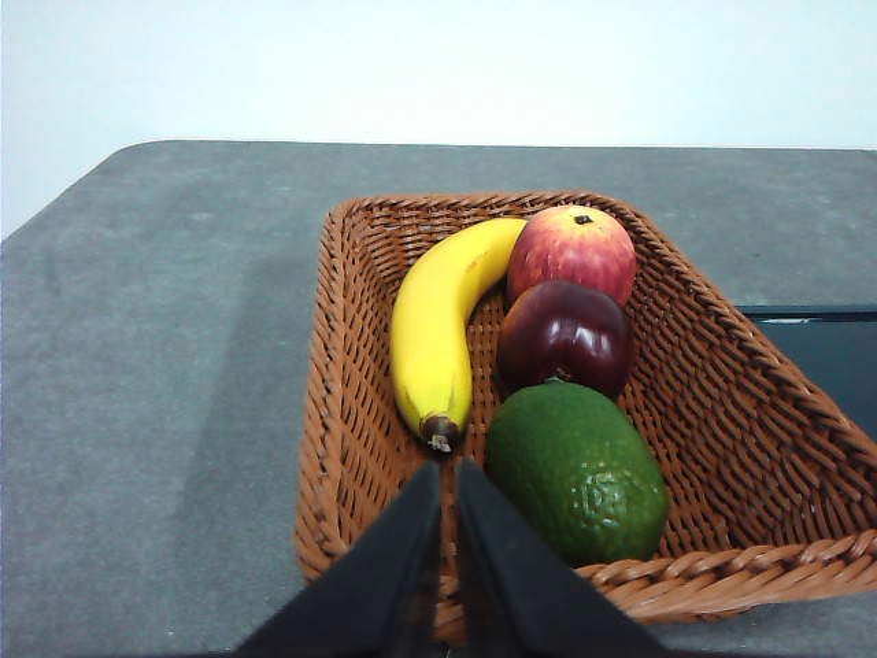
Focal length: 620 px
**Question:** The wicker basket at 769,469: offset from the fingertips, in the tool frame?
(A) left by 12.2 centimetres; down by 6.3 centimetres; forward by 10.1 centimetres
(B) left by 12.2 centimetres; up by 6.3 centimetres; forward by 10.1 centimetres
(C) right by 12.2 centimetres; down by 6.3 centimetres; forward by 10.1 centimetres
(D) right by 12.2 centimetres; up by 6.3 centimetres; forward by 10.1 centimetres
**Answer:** (C) right by 12.2 centimetres; down by 6.3 centimetres; forward by 10.1 centimetres

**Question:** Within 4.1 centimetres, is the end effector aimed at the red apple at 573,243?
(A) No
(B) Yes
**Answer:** (A) No

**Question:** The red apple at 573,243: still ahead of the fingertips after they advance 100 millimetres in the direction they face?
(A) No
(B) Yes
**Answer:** (B) Yes

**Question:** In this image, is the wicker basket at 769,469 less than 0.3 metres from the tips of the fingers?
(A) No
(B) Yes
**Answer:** (B) Yes

